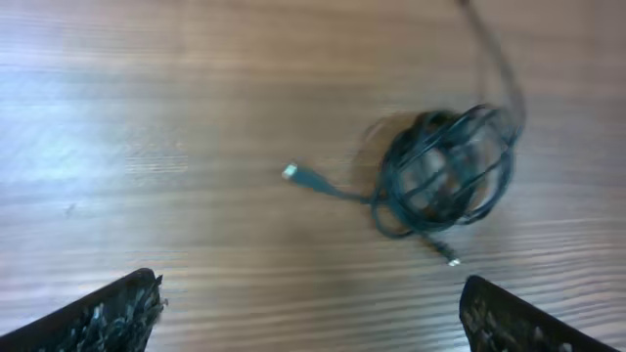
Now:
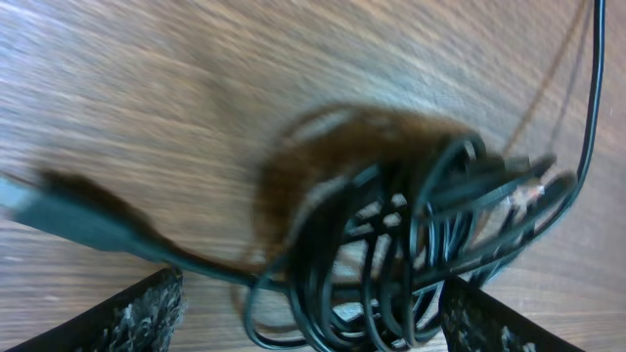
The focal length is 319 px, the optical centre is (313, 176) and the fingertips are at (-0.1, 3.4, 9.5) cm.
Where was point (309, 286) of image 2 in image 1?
[399, 190]
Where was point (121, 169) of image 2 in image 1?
[314, 161]
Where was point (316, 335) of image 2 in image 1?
[412, 215]
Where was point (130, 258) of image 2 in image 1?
[322, 195]
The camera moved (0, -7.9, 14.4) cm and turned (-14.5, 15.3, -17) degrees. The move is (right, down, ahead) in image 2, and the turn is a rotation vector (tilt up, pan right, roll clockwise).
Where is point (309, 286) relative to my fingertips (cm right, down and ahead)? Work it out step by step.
Same point in image 1: (399, 190)
Lens distortion: small
Without the rotation = (399, 190) rotated by (14.5, -15.3, 17) degrees = (317, 122)
Parallax in y = 122 - 286 = -164 px
Pixels from centre = 122 - 176 = -54 px
Depth = (focal length * move down - pixels from centre * move ahead) / parallax = (319 * (-7.9) - (-54) * 14.4) / (-164) = (-2520.1 - (-777.6)) / (-164) = -1742.5 / (-164) = 10.6 cm
Right of the camera = (x - centre x) * depth / focal length = (309 - 313) * 10.6 / 319 = -0.1 cm
Down from the camera = (y - centre y) * depth / focal length = (286 - 176) * 10.6 / 319 = 3.7 cm
From the fingertips = (right, down, depth) - fingertips = (-0.1, 3.7, 10.6) - (-0.1, 3.4, 9.5) = (0.0, 0.3, 1.1) cm
Between the fingers? maybe
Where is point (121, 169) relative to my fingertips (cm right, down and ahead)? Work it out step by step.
Same point in image 1: (314, 161)
Lens distortion: small
Without the rotation = (314, 161) rotated by (14.5, -15.3, 17) degrees = (243, 64)
Parallax in x = 243 - 121 = 122 px
Pixels from centre = 243 - 313 = -70 px
Depth = (focal length * move right - pixels from centre * move ahead) / parallax = (319 * 0 - (-70) * 14.4) / 122 = (0 - (-1008)) / 122 = 1008 / 122 = 8.3 cm
Right of the camera = (x - centre x) * depth / focal length = (121 - 313) * 8.3 / 319 = -5.0 cm
Down from the camera = (y - centre y) * depth / focal length = (169 - 176) * 8.3 / 319 = -0.2 cm
From the fingertips = (right, down, depth) - fingertips = (-5.0, -0.2, 8.3) - (-0.1, 3.4, 9.5) = (-4.9, -3.6, -1.2) cm
Between the fingers? no
